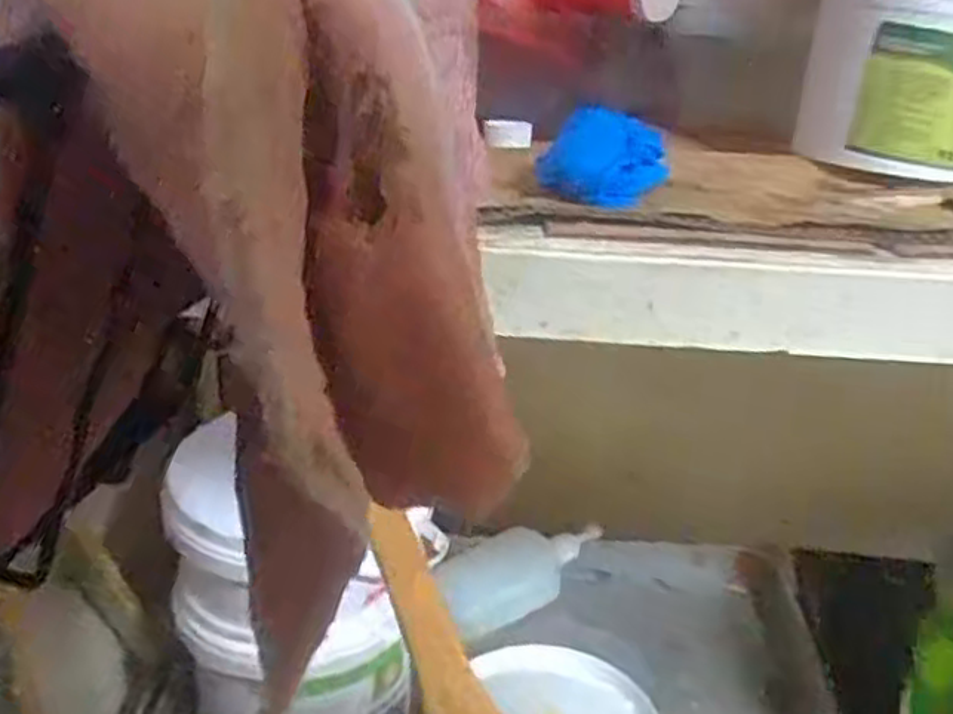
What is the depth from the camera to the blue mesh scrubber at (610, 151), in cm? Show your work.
Edges: (534, 167), (670, 167)
True size parallel to the image plane ≈ 8.0 cm
Size in pixels = 670 - 534 = 136 px
Focal length ≈ 910 px
Distance = focal length * true size / size in pixels = 910 * 8.0 / 136 = 53.5 cm
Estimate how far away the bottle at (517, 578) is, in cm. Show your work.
Edges: (447, 607), (602, 529)
True size parallel to the image plane ≈ 18.4 cm
Size in pixels = sqrt((602 - 447)^2 + (607 - 529)^2) = 174 px
Distance = focal length * true size / size in pixels = 910 * 18.4 / 174 = 96.2 cm
